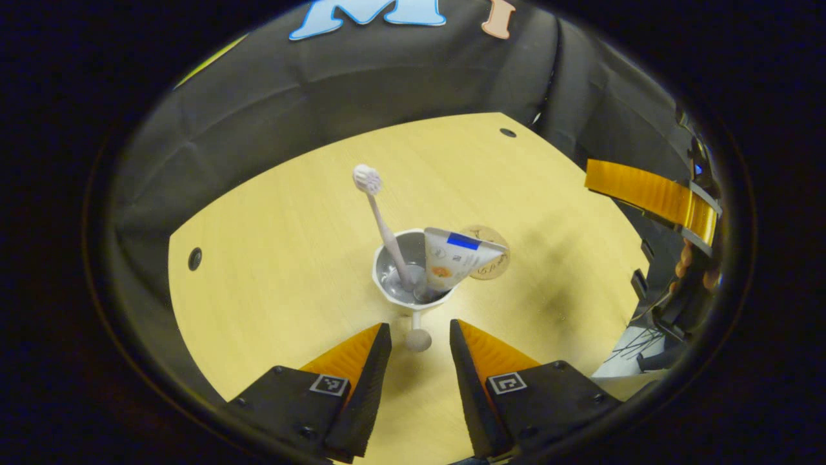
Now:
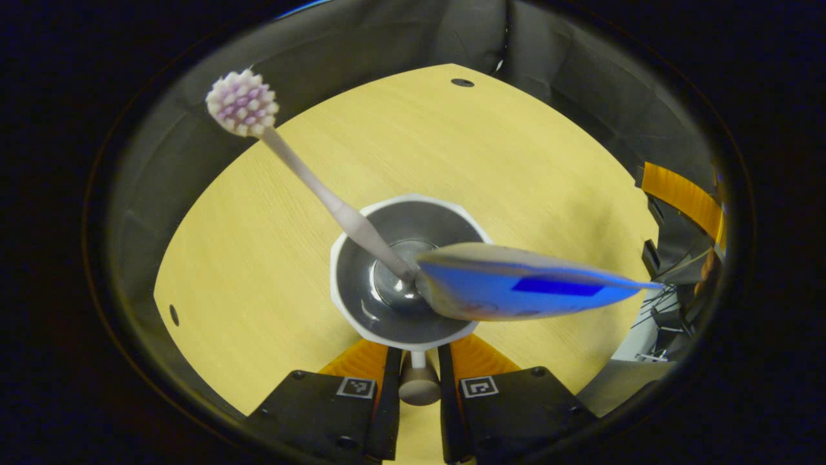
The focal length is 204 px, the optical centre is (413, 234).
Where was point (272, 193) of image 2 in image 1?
[343, 183]
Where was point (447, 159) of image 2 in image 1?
[486, 190]
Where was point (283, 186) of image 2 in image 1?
[355, 181]
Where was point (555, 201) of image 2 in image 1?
[561, 234]
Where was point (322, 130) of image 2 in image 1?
[394, 148]
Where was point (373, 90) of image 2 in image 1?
[437, 126]
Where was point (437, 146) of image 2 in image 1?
[480, 179]
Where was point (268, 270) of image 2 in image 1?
[322, 239]
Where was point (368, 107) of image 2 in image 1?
[432, 139]
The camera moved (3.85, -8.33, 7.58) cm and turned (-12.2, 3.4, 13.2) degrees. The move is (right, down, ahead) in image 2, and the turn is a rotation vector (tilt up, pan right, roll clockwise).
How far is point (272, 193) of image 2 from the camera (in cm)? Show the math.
Same point in image 1: (343, 183)
Lens distortion: too large to triangulate
Depth: about 28.4 cm
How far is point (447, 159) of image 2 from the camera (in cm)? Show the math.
Same point in image 1: (486, 190)
Lens distortion: too large to triangulate
Depth: about 30.0 cm
